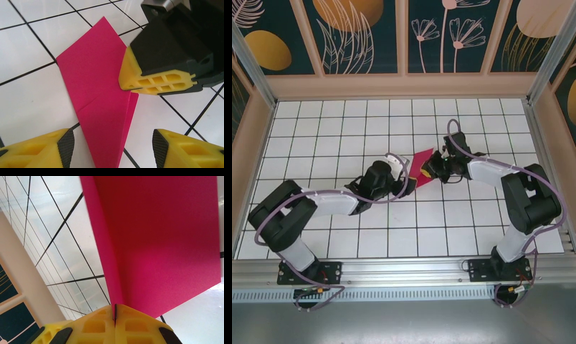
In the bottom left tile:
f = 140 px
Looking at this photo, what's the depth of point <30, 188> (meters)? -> 0.258
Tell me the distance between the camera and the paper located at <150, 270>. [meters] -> 0.123
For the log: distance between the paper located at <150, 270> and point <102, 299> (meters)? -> 0.143
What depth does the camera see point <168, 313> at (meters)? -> 0.141
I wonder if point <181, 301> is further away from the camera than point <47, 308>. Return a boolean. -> false
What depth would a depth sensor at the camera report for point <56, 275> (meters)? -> 0.409
